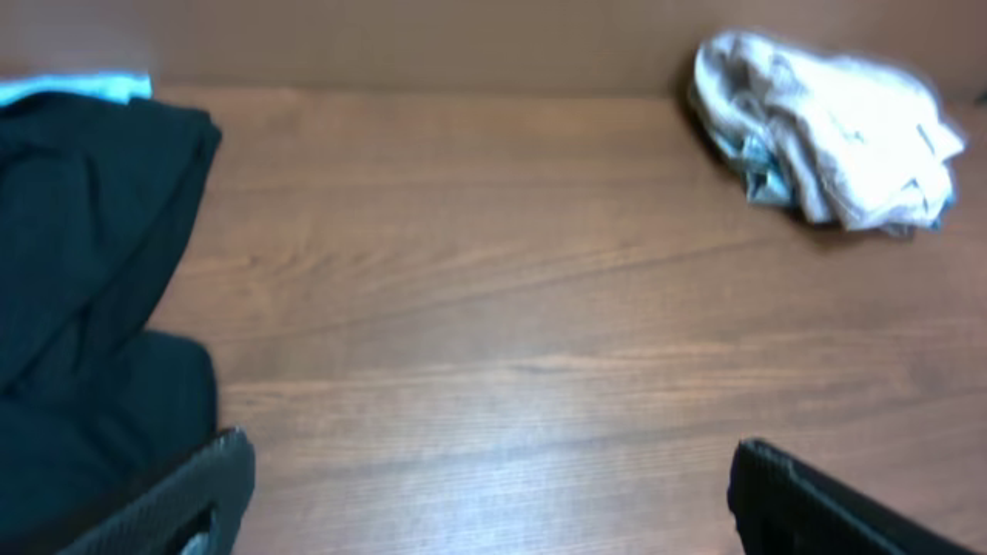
(1) How much farther forward along the gripper's axis is the black garment at pixel (108, 386) than the fingertips?
Solution: 20.7 cm.
(2) Which way must you shift to be aligned with the black garment at pixel (108, 386): left or right?
Solution: Left.
